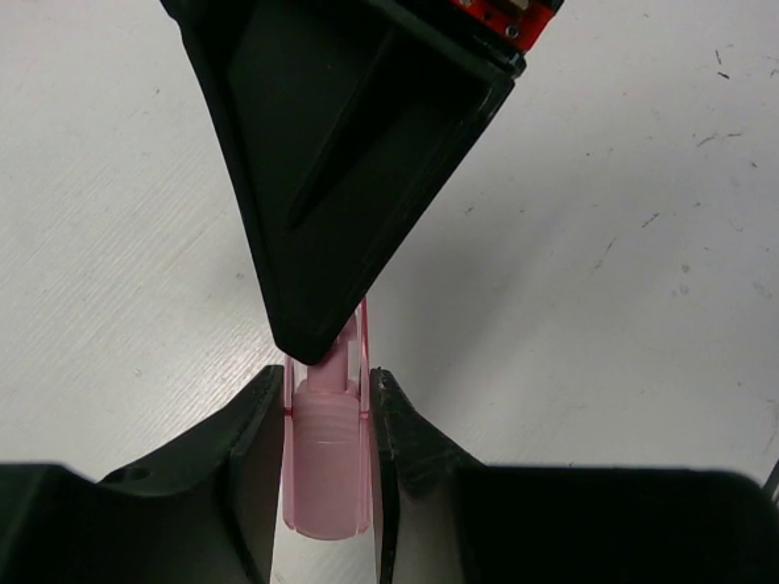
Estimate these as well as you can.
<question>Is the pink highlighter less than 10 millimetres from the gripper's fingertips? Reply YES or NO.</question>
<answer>NO</answer>
